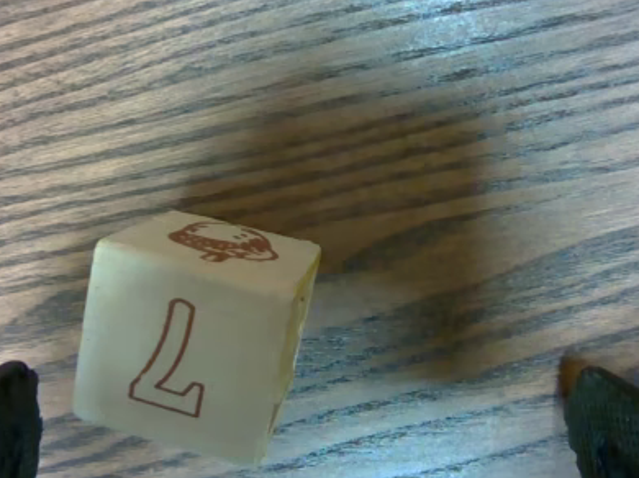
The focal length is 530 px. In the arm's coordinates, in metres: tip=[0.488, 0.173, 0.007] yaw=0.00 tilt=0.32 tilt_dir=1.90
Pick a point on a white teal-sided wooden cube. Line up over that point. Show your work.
White teal-sided wooden cube: pixel (200, 282)
Going straight down, the gripper lands at: (320, 366)
Offset right in the image ≈ -0.014 m
Offset up in the image ≈ 0.026 m
Image right, in the arm's axes = (cos(yaw), sin(yaw)) = (cos(0.00), sin(0.00)) = (1.000, 0.000)
Image up, in the arm's axes = (-sin(yaw), cos(yaw)) = (0.000, 1.000)
Move = offset right × image right + offset up × image up = -0.014 × (1.000, 0.000) + 0.026 × (0.000, 1.000) = (-0.014, 0.026) m
Goal = tip + move = (0.488, 0.173) + (-0.014, 0.026) = (0.474, 0.199) m
Distance to move = √((-0.014)² + 0.026²) = 0.030 m
Lined up before the move (within 0.02 m)? 0.030 ≥ 0.02, so no
